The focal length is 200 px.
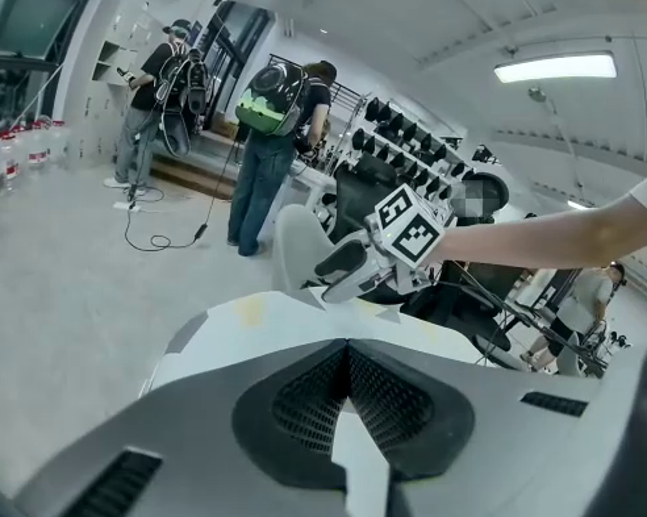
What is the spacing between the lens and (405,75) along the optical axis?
2174mm

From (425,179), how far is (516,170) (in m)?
2.860

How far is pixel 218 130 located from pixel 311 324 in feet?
20.145

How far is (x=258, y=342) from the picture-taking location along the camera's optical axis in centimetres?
23.8

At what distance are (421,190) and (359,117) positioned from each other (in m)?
1.327

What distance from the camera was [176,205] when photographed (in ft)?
5.411

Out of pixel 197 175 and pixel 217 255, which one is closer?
pixel 217 255

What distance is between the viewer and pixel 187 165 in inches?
80.97

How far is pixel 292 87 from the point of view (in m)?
0.854

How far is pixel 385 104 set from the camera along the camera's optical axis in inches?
69.64

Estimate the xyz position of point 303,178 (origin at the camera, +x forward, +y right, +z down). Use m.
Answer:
(1.331, -0.152, -0.559)

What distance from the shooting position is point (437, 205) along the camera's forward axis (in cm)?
264.1

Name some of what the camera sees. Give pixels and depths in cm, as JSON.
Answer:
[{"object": "cloth", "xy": [249, 326], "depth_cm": 25.2}]

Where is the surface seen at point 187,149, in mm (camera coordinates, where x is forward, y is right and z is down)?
(1507, -1270, -958)

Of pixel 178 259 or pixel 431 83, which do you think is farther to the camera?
pixel 431 83

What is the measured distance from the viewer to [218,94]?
3.993 meters

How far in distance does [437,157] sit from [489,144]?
1.738 meters

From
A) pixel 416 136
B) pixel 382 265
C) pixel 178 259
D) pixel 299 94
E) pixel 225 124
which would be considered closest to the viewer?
pixel 382 265
